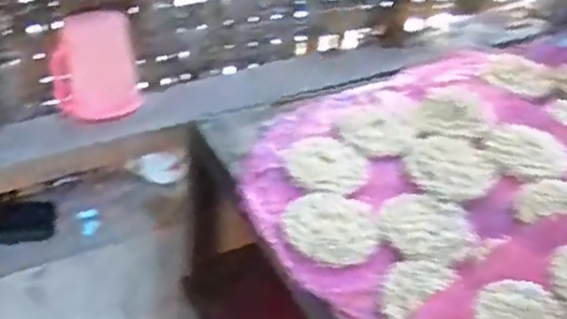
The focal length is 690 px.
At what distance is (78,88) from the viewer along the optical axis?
2.688 feet

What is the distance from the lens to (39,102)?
851 millimetres

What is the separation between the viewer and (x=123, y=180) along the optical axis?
952mm

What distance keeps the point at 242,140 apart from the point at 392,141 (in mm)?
147

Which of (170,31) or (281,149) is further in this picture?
(170,31)

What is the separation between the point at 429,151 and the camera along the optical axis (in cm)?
67.5

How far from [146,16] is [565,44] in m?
0.506

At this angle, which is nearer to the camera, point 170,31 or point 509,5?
point 170,31

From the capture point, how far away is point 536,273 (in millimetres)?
566

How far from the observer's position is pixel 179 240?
846mm

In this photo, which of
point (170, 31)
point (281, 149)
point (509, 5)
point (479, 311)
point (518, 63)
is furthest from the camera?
point (509, 5)

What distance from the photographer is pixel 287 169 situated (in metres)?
0.636

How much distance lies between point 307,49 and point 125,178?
1.037 ft

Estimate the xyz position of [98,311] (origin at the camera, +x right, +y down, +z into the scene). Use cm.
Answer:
(-25.8, 21.3, 93.0)

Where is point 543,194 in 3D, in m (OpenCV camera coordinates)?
(0.227, 0.031, 0.632)

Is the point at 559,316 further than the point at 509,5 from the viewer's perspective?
No

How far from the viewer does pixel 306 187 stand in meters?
0.624

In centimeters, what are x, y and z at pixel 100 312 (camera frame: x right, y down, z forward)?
(-25.6, 21.5, 93.3)

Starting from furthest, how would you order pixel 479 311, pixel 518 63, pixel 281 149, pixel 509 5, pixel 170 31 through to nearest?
pixel 509 5, pixel 170 31, pixel 518 63, pixel 281 149, pixel 479 311

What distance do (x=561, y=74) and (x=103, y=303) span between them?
0.640 meters

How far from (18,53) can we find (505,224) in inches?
22.76

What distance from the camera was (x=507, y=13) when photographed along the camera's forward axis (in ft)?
3.616

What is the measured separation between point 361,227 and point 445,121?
0.624ft
